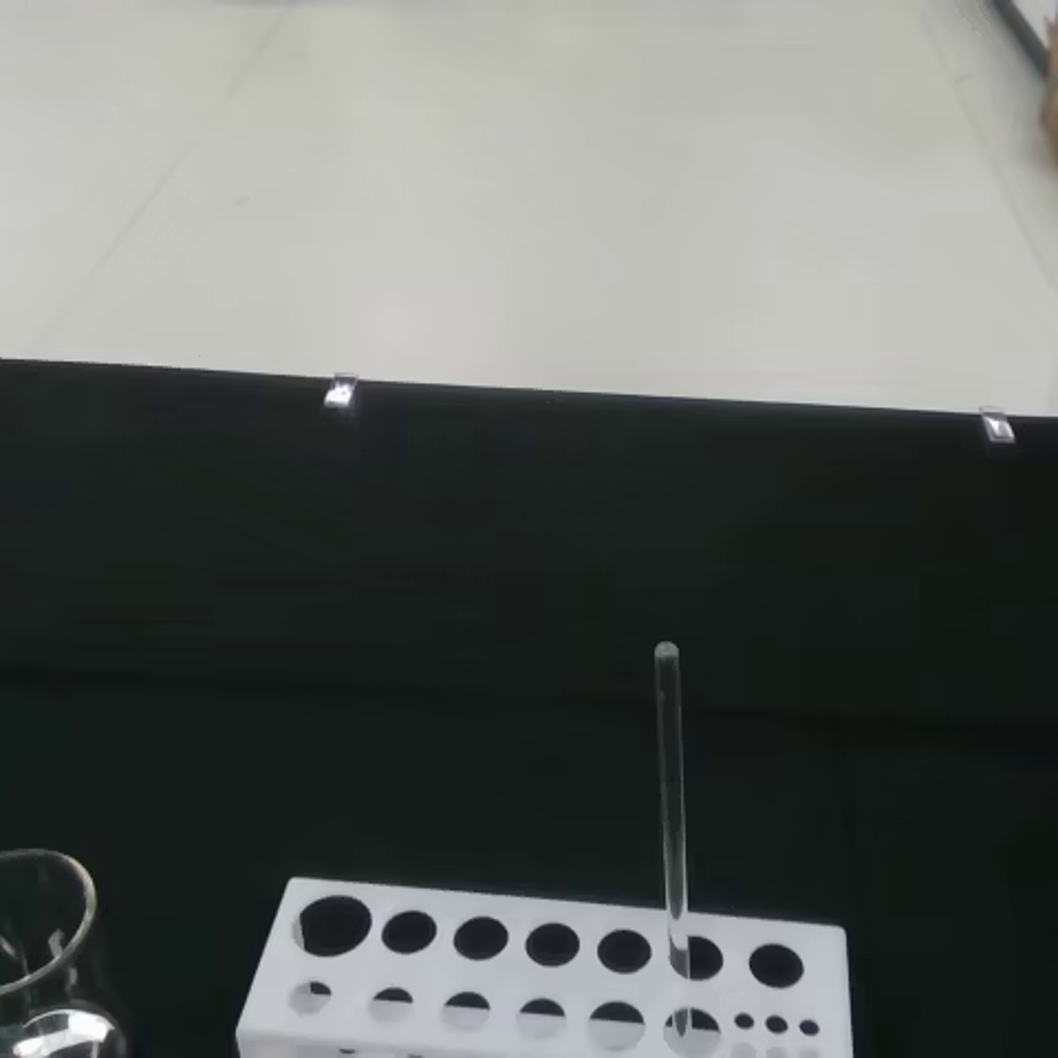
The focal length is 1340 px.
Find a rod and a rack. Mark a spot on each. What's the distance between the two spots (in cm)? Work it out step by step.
Rod: at (673, 816), depth ~ 48.4 cm
Rack: at (547, 981), depth ~ 51.9 cm
Offset across the image ~ 8.5 cm
Depth offset = 51.9 - 48.4 = 3.5 cm
Distance = sqrt(offset across the image**2 + depth offset**2) = sqrt(8.5**2 + 3.5**2) = 9.2 cm
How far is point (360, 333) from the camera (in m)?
2.397
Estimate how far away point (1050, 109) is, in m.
3.402
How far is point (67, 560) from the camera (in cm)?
83.6
